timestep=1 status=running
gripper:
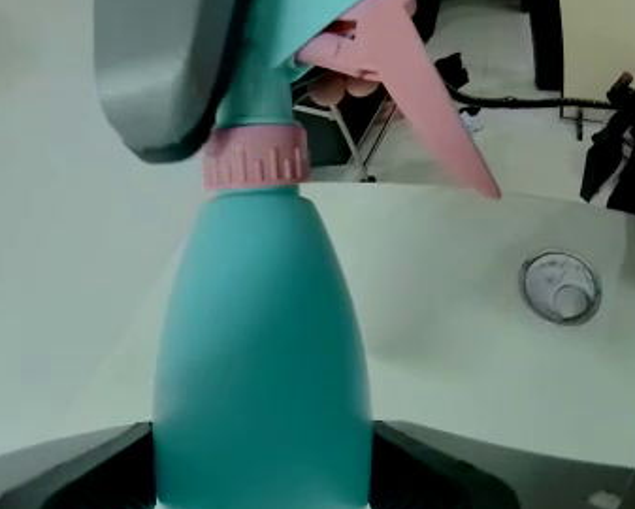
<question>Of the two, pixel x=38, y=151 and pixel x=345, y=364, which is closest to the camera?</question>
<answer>pixel x=345, y=364</answer>
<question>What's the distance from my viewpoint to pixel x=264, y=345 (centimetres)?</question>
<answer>5.7 centimeters</answer>
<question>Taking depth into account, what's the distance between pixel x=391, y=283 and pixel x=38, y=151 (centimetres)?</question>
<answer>95.0 centimeters</answer>
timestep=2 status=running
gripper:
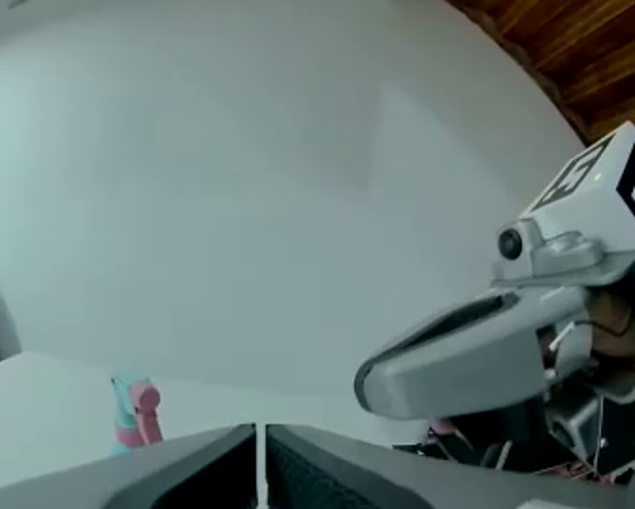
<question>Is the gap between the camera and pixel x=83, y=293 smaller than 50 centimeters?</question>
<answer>nope</answer>
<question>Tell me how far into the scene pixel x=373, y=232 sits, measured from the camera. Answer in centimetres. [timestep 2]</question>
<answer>127.4 centimeters</answer>
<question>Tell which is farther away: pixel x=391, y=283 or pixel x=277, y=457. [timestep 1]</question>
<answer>pixel x=391, y=283</answer>
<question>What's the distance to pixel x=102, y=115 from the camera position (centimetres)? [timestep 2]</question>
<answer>105.1 centimeters</answer>
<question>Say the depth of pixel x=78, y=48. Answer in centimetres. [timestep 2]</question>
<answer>101.4 centimeters</answer>
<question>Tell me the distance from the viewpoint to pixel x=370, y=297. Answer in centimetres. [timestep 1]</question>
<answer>26.2 centimeters</answer>
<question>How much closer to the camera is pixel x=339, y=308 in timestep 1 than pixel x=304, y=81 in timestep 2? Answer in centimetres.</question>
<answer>114.9 centimeters</answer>
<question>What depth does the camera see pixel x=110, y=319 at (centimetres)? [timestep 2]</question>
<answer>106.6 centimeters</answer>
